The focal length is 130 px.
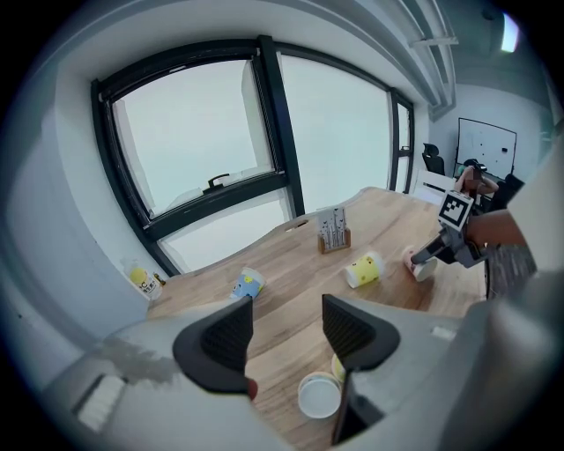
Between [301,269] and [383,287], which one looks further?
[301,269]

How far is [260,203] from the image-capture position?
32.55 inches

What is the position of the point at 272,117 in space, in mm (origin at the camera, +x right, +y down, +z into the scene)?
(-71, -608, 597)

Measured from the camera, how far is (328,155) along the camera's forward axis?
911 millimetres

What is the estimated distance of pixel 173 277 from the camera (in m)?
0.437

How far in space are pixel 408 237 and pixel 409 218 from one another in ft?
0.499

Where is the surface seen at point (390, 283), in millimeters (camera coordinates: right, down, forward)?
(268, 139, 273)

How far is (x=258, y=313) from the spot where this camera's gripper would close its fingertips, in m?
0.248

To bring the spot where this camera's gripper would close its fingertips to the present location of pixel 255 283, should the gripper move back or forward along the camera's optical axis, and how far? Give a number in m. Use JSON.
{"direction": "forward", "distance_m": 0.197}

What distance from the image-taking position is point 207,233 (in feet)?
2.414

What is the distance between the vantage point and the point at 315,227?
0.547 meters

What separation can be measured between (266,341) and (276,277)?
17.5 cm

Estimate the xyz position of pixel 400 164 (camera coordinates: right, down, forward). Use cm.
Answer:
(177.9, -100.7, 155.8)

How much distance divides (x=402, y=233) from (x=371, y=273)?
0.285 meters

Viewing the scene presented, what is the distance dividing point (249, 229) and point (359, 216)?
656mm

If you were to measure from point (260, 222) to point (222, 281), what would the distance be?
537 mm

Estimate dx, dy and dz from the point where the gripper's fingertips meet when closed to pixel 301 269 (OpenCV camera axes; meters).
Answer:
(0.040, 0.068, 0.271)

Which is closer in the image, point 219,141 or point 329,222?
point 329,222

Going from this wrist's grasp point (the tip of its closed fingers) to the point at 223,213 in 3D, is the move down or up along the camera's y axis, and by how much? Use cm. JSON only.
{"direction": "up", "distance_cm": 14.4}

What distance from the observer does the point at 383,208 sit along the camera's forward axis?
22.23 inches

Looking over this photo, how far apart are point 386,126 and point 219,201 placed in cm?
197.1

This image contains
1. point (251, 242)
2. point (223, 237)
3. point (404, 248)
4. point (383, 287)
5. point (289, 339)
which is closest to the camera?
point (289, 339)

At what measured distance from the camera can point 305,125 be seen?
2.411ft

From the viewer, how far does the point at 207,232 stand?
2.407ft

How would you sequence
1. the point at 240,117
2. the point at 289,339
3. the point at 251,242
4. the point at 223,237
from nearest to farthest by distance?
1. the point at 289,339
2. the point at 240,117
3. the point at 223,237
4. the point at 251,242

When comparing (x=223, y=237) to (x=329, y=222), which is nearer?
(x=329, y=222)

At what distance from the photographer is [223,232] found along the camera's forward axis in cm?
78.5
